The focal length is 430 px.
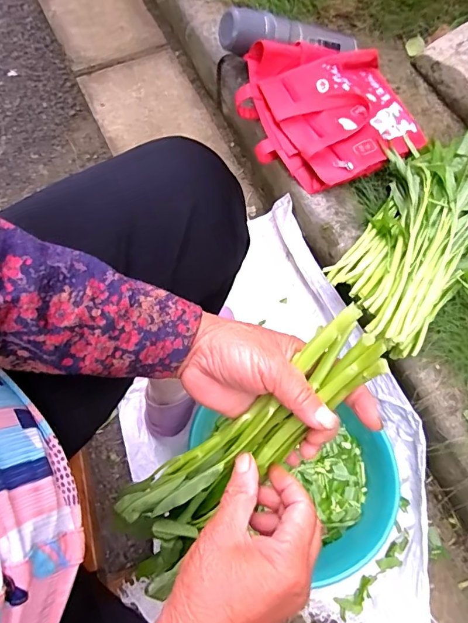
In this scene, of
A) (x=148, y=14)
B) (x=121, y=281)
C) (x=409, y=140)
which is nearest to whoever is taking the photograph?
(x=121, y=281)

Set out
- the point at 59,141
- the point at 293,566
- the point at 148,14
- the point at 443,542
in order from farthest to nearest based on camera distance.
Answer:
the point at 148,14, the point at 59,141, the point at 443,542, the point at 293,566

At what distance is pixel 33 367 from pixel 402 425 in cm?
60.0

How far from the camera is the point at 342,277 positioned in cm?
68.8

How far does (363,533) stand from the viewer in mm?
629

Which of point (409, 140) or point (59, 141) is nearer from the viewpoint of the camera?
point (409, 140)

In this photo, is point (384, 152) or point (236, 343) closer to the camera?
point (236, 343)

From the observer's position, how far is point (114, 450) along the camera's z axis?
2.378 ft

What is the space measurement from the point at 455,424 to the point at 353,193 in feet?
1.334

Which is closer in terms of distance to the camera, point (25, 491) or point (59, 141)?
point (25, 491)

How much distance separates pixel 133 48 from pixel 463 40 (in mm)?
725

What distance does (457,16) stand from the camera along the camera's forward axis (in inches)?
37.43

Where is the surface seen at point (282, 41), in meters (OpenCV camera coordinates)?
(0.086, -0.482, 0.767)

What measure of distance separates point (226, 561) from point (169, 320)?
0.501 feet

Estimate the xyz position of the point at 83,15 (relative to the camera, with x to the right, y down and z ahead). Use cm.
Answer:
(-37.2, -73.4, 106.5)

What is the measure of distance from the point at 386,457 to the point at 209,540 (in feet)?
1.634

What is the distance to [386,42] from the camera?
3.170ft

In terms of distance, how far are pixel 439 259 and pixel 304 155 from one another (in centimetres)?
28.2

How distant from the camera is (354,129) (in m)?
0.755

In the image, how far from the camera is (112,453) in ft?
2.373

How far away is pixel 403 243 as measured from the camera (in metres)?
0.649

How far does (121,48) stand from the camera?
1027mm

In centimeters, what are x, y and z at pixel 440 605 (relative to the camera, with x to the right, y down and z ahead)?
(32.8, 46.8, 68.2)
